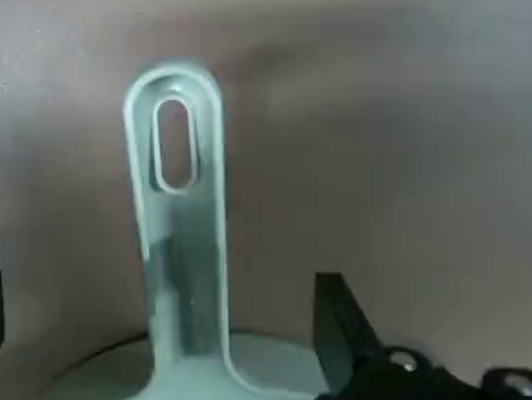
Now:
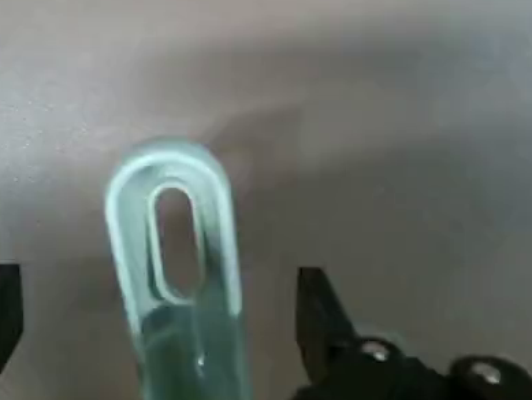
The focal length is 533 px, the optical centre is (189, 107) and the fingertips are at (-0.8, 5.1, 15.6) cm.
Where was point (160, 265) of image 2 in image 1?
[160, 163]
